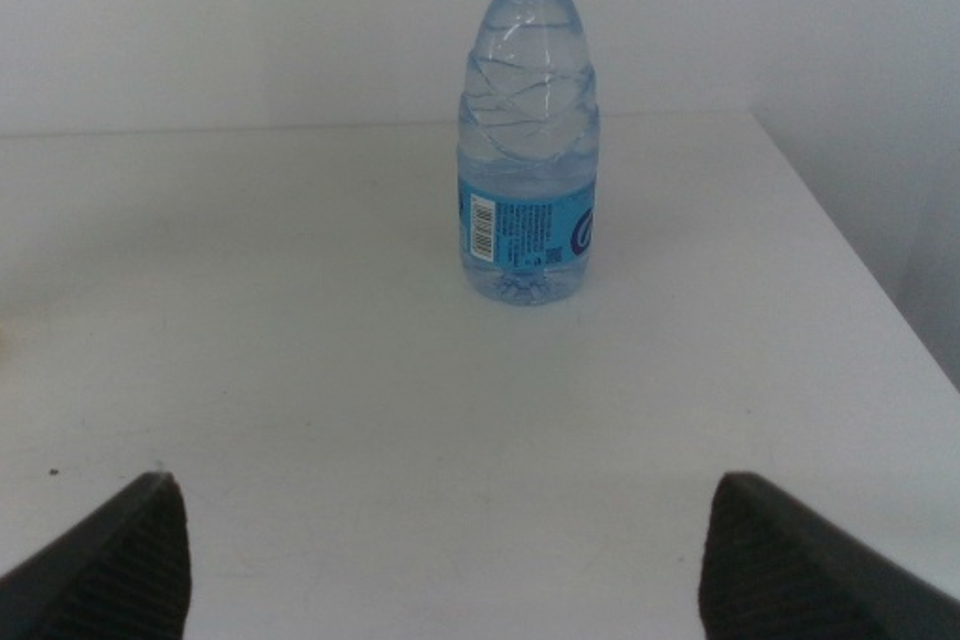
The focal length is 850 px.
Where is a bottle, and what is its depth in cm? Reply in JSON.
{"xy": [528, 102], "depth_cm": 36.1}
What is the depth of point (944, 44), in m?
0.569
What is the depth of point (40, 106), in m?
0.629
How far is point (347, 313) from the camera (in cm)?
42.8
